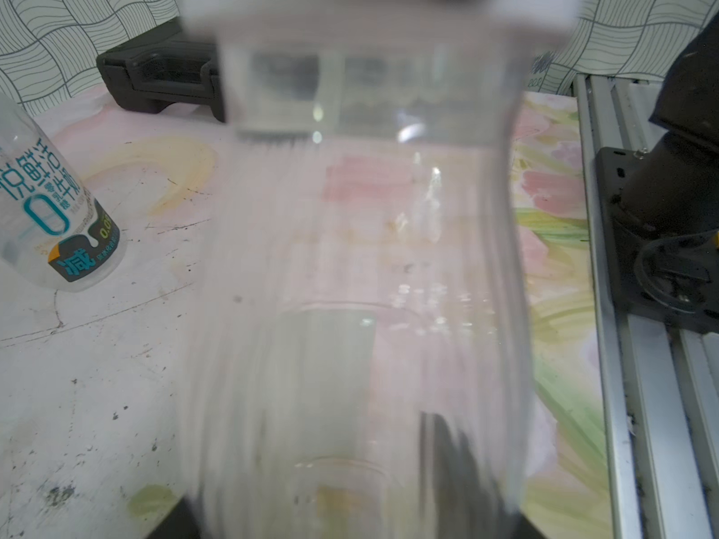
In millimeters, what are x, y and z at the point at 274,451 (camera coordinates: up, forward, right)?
(-95, 169, -48)

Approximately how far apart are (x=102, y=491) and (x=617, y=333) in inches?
13.17

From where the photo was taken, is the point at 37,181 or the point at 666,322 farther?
the point at 666,322

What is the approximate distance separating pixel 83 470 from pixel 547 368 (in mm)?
286

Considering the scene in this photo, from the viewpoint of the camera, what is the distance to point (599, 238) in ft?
0.896

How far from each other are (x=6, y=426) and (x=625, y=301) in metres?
0.417

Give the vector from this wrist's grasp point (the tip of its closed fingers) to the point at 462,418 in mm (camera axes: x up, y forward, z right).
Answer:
(-34, 89, 66)

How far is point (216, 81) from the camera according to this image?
346 millimetres

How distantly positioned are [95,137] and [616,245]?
0.584 meters

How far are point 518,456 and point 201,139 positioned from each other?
16.87 inches

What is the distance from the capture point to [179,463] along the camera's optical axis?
168 mm

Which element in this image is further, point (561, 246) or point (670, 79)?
point (561, 246)

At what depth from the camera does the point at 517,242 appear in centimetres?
27.3

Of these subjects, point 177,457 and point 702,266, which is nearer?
point 177,457

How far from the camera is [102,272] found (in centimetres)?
23.8

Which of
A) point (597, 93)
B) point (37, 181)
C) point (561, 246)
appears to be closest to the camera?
point (37, 181)

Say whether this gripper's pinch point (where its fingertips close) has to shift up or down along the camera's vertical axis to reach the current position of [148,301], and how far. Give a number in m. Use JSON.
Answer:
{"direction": "up", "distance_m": 0.025}

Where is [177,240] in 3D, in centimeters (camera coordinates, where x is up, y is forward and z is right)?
(2.5, 26.9, -16.9)

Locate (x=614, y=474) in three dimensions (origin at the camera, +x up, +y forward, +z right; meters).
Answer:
(-0.103, 0.174, 0.137)

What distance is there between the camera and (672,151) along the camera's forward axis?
0.715ft

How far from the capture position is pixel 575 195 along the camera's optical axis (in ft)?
1.016

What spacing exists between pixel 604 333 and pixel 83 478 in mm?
338

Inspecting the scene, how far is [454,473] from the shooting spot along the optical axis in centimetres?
7.4

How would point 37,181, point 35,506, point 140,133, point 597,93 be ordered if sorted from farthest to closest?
point 597,93, point 140,133, point 37,181, point 35,506

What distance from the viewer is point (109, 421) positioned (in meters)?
0.180

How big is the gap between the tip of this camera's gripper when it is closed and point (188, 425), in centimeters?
13.6

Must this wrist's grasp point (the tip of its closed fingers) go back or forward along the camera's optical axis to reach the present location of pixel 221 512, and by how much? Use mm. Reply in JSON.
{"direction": "back", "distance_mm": 31}
